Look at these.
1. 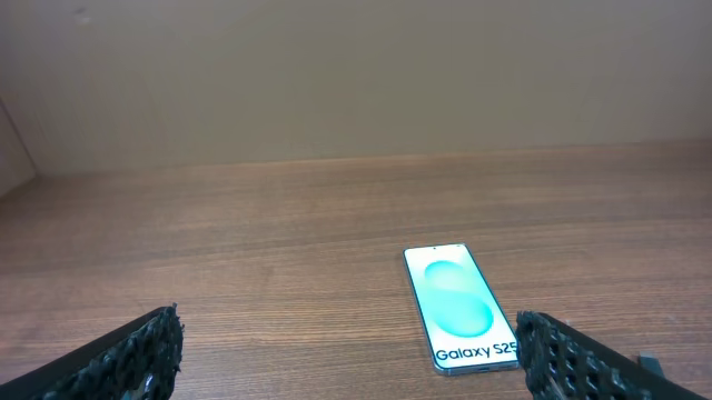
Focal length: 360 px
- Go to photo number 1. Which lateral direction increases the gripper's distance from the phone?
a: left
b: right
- a
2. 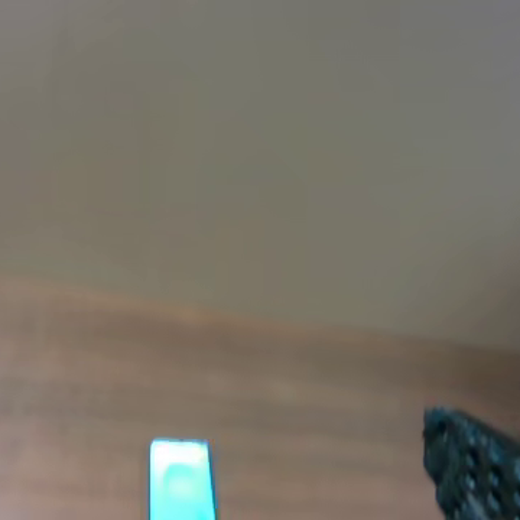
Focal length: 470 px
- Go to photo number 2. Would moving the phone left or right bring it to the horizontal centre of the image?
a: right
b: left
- a
